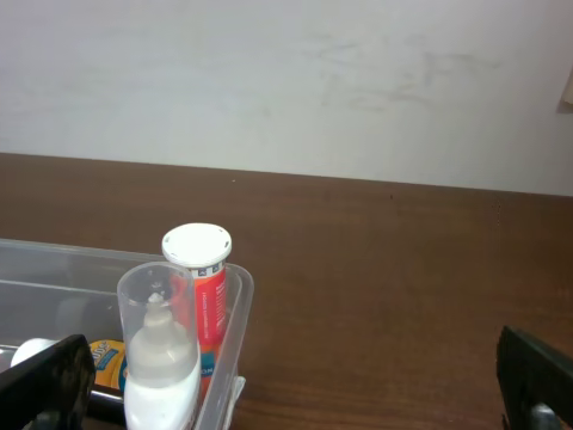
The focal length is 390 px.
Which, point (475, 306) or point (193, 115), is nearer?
point (475, 306)

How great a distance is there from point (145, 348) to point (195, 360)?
0.095 feet

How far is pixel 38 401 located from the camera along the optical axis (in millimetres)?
67

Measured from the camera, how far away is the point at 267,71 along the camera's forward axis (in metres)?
0.564

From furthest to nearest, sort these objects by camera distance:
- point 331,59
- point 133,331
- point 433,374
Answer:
point 331,59, point 433,374, point 133,331

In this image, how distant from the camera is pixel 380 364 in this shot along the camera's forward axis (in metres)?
0.304

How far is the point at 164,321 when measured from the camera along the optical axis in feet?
0.506

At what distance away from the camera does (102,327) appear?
0.907ft

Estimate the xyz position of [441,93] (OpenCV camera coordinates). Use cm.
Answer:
(22.1, -17.3, 55.4)

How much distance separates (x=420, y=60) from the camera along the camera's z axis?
0.536 m

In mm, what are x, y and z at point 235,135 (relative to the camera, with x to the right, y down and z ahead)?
(-80, -125, 610)

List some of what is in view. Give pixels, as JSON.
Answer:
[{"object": "clear bottle", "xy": [159, 357]}]

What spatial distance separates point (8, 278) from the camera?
264 mm

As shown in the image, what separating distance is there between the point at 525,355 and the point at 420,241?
0.405 meters

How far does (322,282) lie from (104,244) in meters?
0.247

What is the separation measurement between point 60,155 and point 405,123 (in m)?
0.568

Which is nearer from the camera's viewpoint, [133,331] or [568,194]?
[133,331]

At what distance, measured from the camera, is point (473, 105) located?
0.557 m
